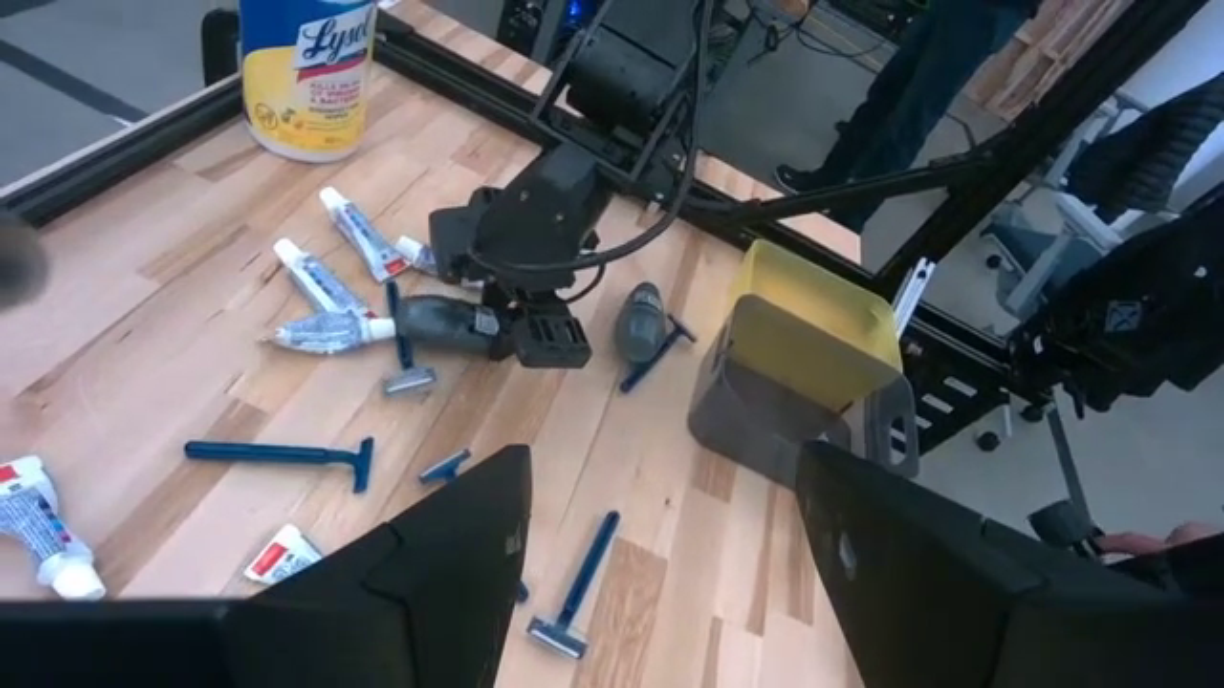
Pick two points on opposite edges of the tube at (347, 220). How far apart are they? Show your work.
True span ≈ 10.1 cm
Edges: (320, 191), (394, 273)
Span in the image = √((394 - 320)² + (273 - 191)²) = 110 px
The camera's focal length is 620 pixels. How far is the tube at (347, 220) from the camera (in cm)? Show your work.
Distance = focal length · true span / span in the image = 620 · 10.1 / 110 = 56.9 cm
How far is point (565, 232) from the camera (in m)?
0.375
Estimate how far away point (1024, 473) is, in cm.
219.9
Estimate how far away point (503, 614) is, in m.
0.088
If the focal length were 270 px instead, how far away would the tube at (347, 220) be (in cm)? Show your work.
Distance = focal length · true span / span in the image = 270 · 10.1 / 110 = 24.8 cm
